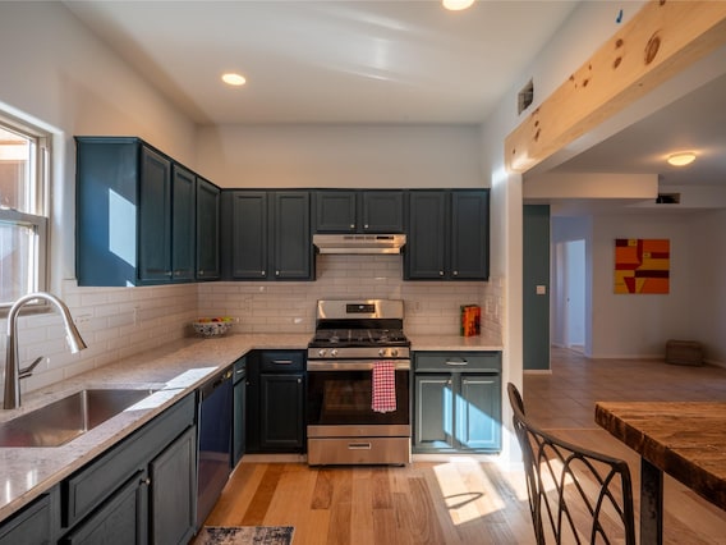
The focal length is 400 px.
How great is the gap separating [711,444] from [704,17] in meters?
1.28

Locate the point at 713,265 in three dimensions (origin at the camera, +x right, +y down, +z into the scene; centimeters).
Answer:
(569, -11, 657)

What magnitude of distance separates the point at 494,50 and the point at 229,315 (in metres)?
3.06

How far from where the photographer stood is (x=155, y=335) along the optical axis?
305cm

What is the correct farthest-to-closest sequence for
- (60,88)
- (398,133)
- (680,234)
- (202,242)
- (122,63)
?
(680,234)
(398,133)
(202,242)
(122,63)
(60,88)

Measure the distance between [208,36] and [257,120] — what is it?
1339mm

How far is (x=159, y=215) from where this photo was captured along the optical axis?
2452 millimetres

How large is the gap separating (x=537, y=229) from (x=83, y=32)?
565cm

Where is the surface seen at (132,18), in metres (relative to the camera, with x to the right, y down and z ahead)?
(-1.27, -1.39, 2.18)

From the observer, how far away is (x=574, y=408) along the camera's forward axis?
446 cm

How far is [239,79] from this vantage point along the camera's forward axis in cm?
287

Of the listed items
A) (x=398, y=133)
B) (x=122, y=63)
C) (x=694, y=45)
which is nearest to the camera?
(x=694, y=45)

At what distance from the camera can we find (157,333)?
3.08m

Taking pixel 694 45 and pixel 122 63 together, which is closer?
pixel 694 45

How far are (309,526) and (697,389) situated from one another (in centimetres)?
536

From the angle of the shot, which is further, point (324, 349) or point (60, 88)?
point (324, 349)

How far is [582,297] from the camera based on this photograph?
8.02 m

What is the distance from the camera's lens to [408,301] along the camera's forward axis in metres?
3.82

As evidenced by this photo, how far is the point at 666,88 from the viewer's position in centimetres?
175

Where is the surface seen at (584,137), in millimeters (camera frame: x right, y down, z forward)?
(1289, -784, 2346)

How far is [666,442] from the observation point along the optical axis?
1.04m

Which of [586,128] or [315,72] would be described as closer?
[586,128]

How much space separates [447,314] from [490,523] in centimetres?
178
